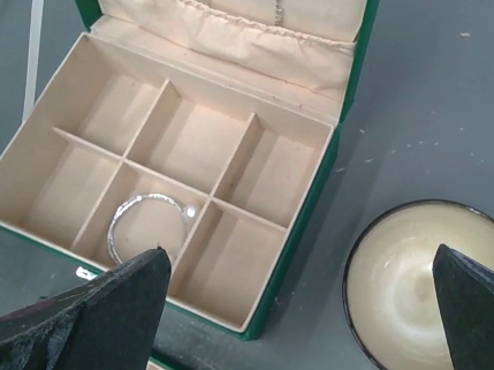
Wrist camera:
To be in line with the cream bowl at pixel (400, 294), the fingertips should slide 7.3 cm to the right.
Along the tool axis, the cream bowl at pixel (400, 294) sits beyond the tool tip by 8.9 cm.
